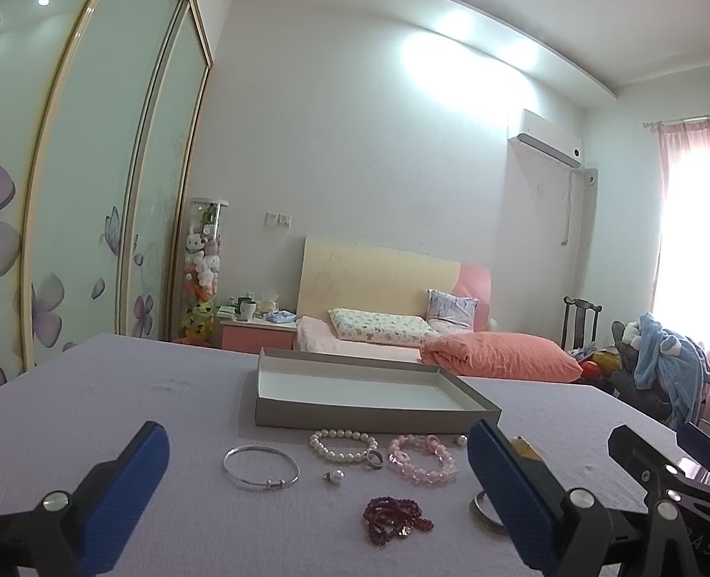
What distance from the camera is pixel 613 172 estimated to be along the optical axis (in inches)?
104.58

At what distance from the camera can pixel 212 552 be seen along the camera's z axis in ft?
0.58

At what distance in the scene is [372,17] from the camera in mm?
2416

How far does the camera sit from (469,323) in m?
2.60

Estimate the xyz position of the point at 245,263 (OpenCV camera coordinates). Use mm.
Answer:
(-750, -182, 2396)

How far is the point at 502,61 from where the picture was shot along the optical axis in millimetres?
2709

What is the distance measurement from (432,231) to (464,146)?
0.79 meters

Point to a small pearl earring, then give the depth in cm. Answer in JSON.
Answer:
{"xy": [335, 476], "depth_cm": 29.4}

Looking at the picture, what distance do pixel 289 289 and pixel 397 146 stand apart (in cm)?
134.1

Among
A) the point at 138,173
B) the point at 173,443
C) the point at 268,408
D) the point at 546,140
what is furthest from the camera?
the point at 546,140

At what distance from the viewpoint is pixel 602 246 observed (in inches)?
109.84

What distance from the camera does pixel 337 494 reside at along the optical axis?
27.7 cm

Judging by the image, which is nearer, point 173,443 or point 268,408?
point 173,443

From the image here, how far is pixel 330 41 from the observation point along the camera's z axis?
2.37 metres

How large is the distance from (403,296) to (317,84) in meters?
1.71

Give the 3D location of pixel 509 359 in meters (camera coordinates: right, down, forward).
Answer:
(0.688, 0.296, 1.469)

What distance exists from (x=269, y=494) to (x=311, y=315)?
220.5cm

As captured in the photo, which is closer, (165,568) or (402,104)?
(165,568)
